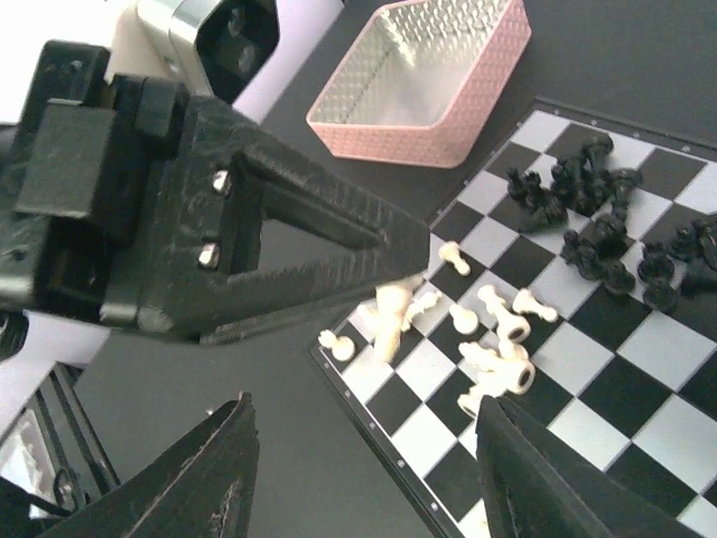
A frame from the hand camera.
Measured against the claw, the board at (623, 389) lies right.
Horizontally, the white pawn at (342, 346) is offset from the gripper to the left.
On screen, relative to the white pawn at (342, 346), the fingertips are lower.
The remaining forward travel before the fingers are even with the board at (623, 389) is 0.108m.
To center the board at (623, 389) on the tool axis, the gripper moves 0.136m right and 0.083m down.
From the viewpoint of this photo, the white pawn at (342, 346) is 0.326m away.
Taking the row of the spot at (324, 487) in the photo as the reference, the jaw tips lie above it.
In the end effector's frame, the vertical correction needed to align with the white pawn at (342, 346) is 0.122m down.
